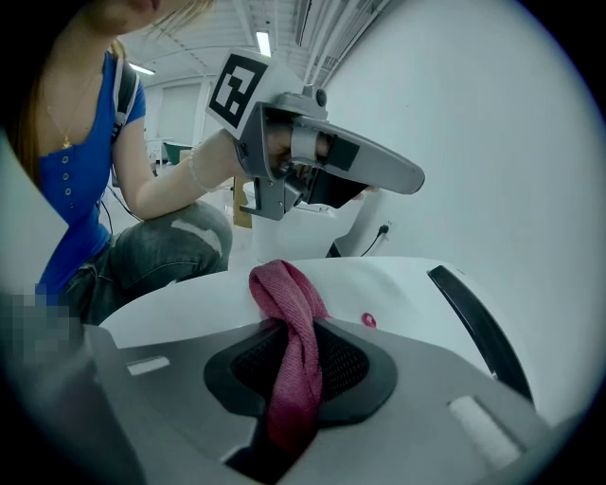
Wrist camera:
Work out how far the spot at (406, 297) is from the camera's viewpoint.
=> About 14.9 centimetres
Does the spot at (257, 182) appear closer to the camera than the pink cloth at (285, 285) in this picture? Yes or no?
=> No
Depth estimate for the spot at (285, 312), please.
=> About 9.6 centimetres
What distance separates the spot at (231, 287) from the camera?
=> About 13.7 centimetres
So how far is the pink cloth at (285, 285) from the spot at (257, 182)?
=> About 10.4 centimetres
